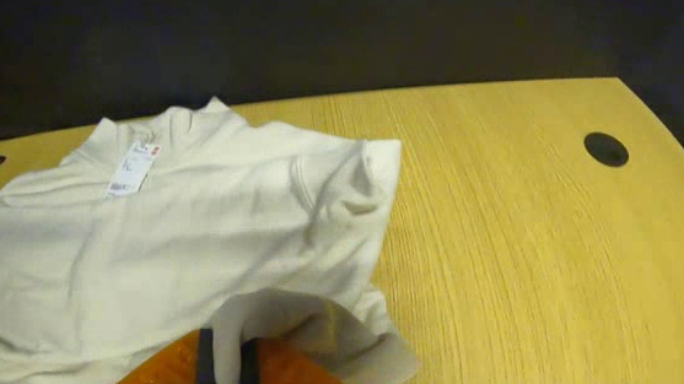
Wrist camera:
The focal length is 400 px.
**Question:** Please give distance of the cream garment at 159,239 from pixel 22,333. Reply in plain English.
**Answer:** Straight line: 14.6 cm.

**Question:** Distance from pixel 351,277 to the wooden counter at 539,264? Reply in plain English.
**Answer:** 15.5 cm or so.

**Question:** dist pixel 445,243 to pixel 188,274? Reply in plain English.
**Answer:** roughly 19.5 cm

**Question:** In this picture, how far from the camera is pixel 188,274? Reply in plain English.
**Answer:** 26.6 cm, roughly.

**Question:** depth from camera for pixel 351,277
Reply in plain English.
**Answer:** About 25.4 cm.

